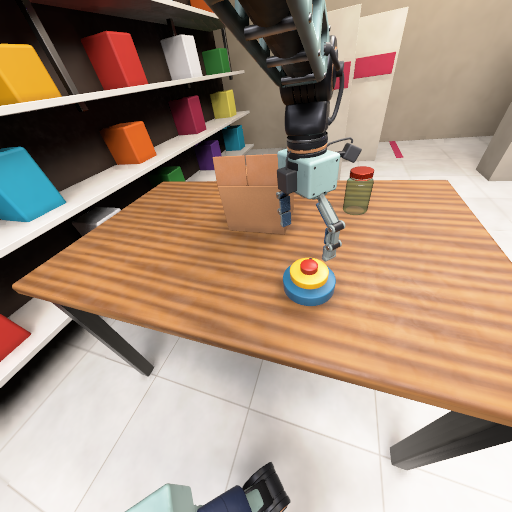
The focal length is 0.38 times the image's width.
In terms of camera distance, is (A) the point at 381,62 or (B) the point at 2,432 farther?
(A) the point at 381,62

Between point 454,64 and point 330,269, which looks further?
point 454,64

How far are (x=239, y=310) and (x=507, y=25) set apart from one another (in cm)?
503.4

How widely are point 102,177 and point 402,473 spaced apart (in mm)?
2478

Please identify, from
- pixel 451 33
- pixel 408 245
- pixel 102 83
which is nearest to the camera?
pixel 408 245

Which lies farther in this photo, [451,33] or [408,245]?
[451,33]

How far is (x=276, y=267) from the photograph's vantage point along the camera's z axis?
2.088 feet

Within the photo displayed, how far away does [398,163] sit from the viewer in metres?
3.132

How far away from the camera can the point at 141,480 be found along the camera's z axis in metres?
0.949

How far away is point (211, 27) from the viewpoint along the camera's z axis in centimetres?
275.6

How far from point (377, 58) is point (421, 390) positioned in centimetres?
367.0

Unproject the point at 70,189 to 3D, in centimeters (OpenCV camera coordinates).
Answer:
(-135.1, -48.4, 154.8)

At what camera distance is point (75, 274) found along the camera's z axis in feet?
2.443

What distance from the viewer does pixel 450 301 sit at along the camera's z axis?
0.480 meters

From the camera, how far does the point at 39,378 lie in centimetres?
137.4

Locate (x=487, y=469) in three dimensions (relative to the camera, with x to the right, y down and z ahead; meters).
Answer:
(0.913, 0.842, 0.839)

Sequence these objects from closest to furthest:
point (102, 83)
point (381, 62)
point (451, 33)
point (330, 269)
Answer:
point (330, 269) → point (102, 83) → point (381, 62) → point (451, 33)

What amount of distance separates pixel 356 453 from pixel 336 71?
1.313m

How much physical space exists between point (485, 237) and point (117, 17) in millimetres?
2930

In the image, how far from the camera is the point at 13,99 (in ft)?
3.615

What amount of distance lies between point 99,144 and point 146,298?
6.044 ft

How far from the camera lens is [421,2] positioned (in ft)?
9.273

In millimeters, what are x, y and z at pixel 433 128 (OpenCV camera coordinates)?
(3014, -2165, 3610)
